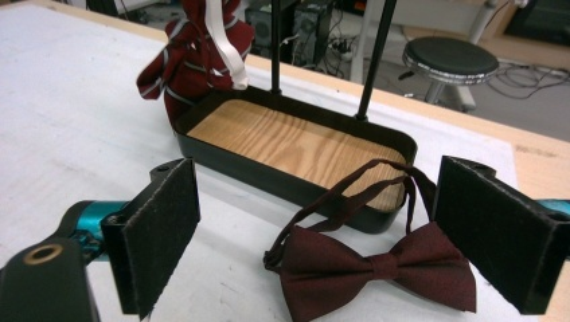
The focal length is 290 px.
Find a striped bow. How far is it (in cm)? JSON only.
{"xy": [191, 57], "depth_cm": 25.7}
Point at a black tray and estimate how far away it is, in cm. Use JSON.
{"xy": [289, 176], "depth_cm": 21.3}
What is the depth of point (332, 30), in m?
2.104
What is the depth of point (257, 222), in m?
0.219
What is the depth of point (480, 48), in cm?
105.9
